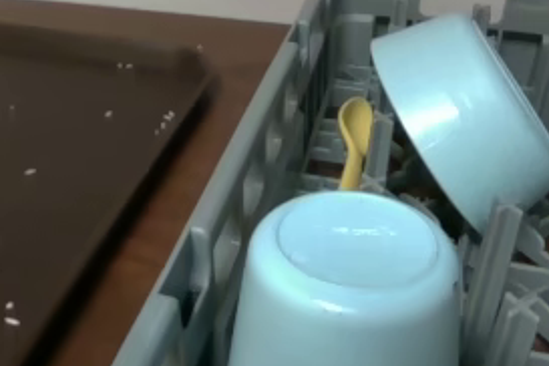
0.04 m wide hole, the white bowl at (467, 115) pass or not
Nope
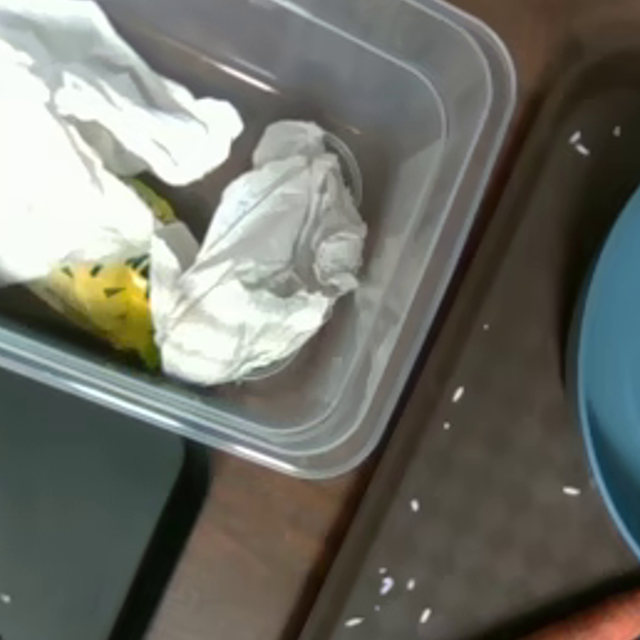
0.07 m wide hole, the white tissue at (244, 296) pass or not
Yep
